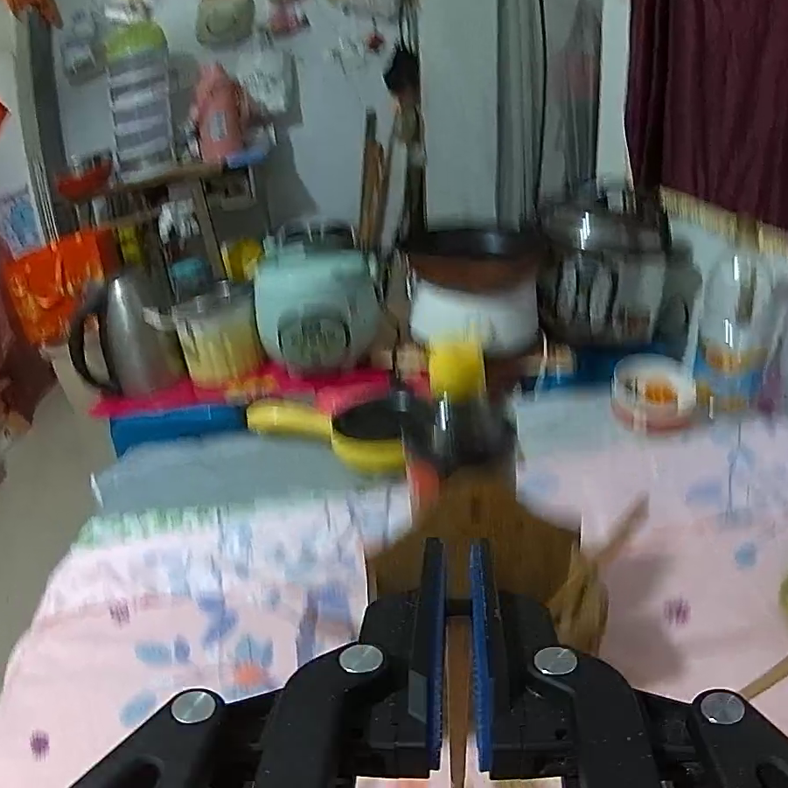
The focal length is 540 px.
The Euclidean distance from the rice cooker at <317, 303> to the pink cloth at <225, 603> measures 0.490 m.
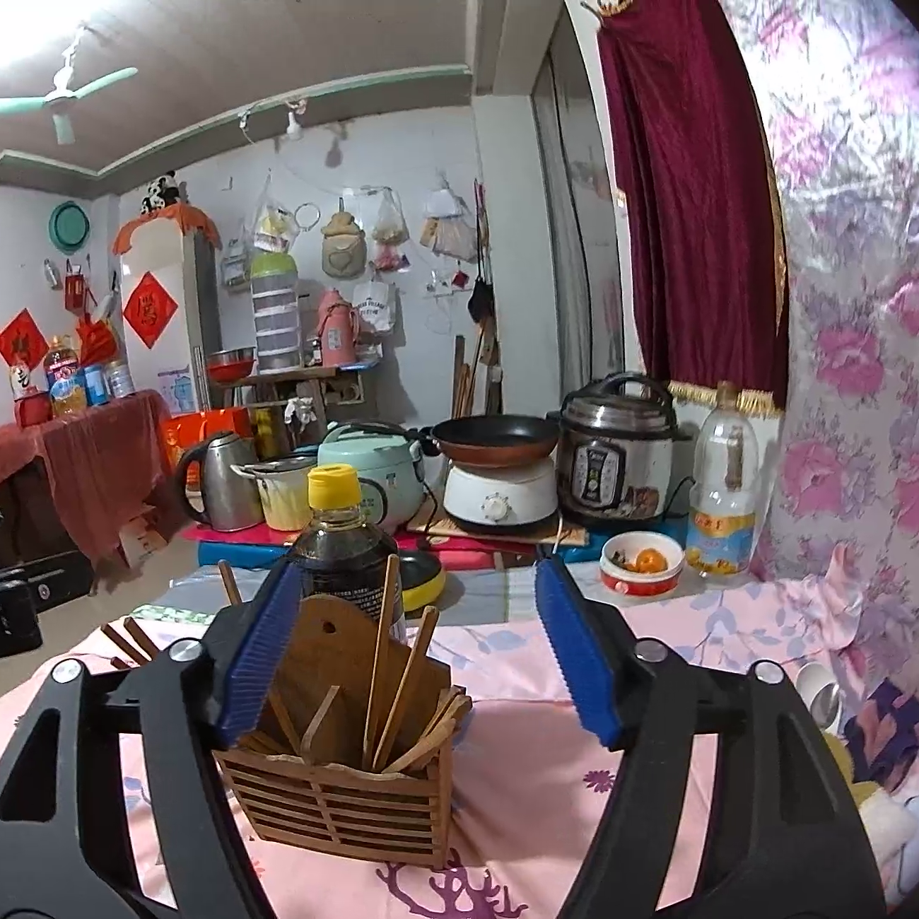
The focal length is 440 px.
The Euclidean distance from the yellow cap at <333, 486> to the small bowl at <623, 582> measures 0.417 m.
